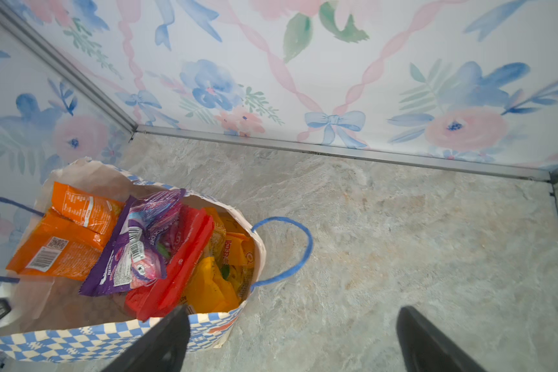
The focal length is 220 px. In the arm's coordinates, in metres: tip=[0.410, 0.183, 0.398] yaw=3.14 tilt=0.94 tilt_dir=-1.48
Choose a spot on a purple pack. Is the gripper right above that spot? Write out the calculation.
Purple pack: pixel (134, 260)
Where the gripper would land: (323, 313)
Gap right in the image ~ -0.186 m
Gap up in the image ~ 0.046 m
Image right, in the arm's axes = (cos(yaw), sin(yaw)) = (cos(3.14), sin(3.14)) = (-1.000, 0.002)
Image up, in the arm's axes = (-sin(yaw), cos(yaw)) = (-0.002, -1.000)
Move = gap right * image right + gap up * image up = -0.186 * (-1.000, 0.002) + 0.046 * (-0.002, -1.000) = (0.186, -0.046) m
New position = tip + move = (0.410, 0.183) + (0.186, -0.046) = (0.596, 0.137) m
Length of the move = sqrt(0.186**2 + (-0.046)**2) = 0.192 m
Lined up (within 0.02 m)? 0.192 >= 0.02, so no
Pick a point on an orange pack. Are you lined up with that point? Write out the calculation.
Orange pack: pixel (61, 249)
Where the gripper would land: (323, 313)
Gap right in the image ~ -0.317 m
Gap up in the image ~ 0.065 m
Image right, in the arm's axes = (cos(yaw), sin(yaw)) = (cos(3.14), sin(3.14)) = (-1.000, 0.002)
Image up, in the arm's axes = (-sin(yaw), cos(yaw)) = (-0.002, -1.000)
Move = gap right * image right + gap up * image up = -0.317 * (-1.000, 0.002) + 0.065 * (-0.002, -1.000) = (0.317, -0.066) m
New position = tip + move = (0.410, 0.183) + (0.317, -0.066) = (0.727, 0.117) m
Length of the move = sqrt(0.317**2 + (-0.066)**2) = 0.324 m
Lined up (within 0.02 m)? 0.324 >= 0.02, so no
